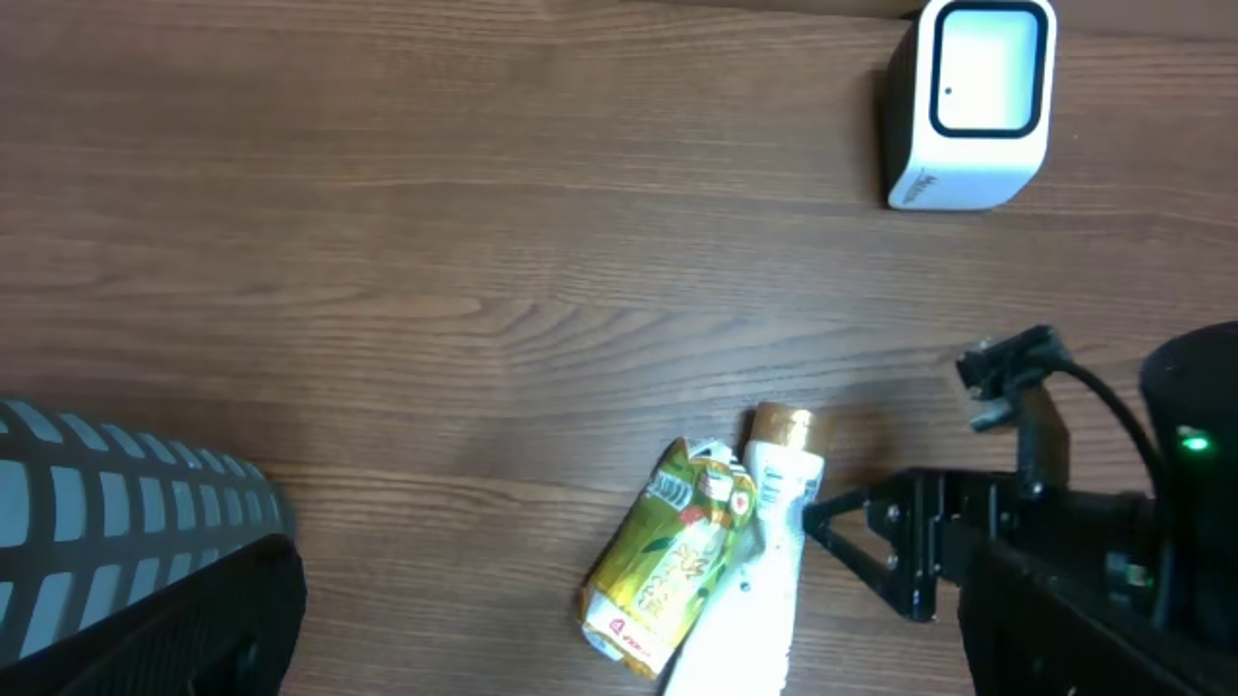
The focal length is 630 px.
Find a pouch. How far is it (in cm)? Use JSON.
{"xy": [668, 551], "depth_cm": 36.6}
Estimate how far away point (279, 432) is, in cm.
41.9
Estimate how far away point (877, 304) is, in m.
0.444
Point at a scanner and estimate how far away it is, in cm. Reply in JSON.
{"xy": [977, 97], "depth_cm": 39.9}
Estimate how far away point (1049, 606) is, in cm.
7.3
